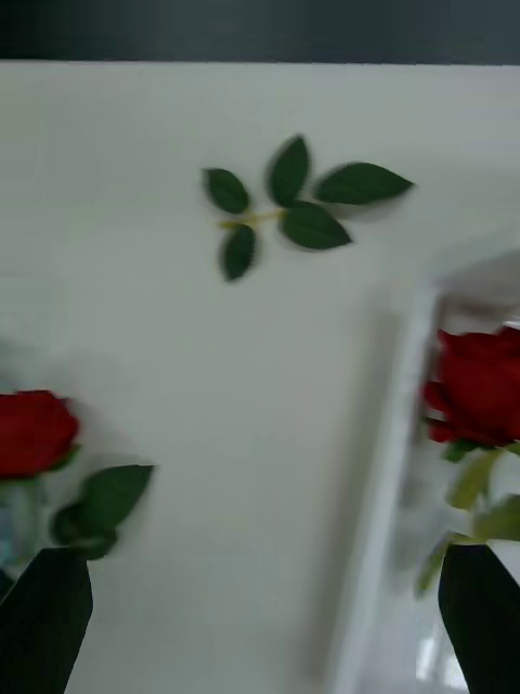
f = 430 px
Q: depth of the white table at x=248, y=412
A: 33.2 cm
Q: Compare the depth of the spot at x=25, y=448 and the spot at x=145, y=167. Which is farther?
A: the spot at x=145, y=167
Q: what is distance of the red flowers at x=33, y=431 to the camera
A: 29.6 cm
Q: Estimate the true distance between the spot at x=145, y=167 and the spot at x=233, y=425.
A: 22.5 cm
